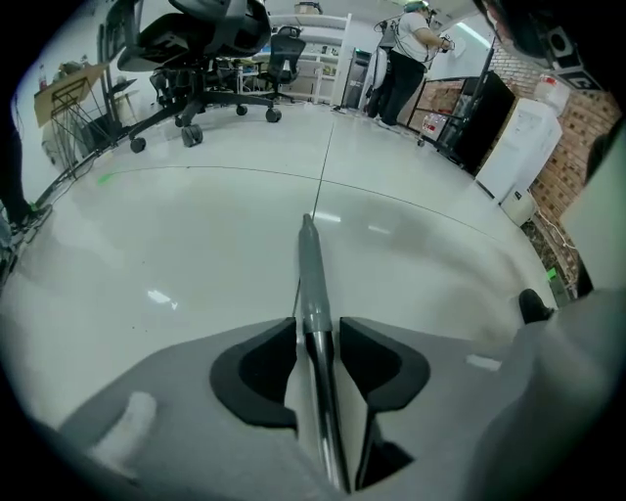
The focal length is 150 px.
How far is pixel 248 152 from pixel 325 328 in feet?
1.231

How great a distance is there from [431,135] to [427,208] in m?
1.957

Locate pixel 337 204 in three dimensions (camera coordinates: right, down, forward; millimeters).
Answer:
(34, -61, 204)

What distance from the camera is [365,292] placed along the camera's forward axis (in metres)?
0.131

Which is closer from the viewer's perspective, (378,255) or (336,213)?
(378,255)

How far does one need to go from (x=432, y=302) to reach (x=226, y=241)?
23.2 centimetres

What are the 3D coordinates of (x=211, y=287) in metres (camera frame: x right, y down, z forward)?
(-0.091, 0.035, 0.113)

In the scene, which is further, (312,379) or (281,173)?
(281,173)

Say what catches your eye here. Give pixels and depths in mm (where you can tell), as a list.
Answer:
- standing person (406, 59)
- handle (310, 263): 124 mm

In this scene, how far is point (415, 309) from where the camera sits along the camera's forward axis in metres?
0.124

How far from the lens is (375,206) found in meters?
0.216

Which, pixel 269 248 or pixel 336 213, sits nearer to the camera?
pixel 269 248

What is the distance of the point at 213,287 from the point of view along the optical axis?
113mm

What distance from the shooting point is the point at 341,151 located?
1.195ft

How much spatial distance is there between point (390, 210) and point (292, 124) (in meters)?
0.605

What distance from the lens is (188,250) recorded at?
130 millimetres

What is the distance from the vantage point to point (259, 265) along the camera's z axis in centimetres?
13.3

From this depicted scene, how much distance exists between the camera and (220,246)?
139 millimetres
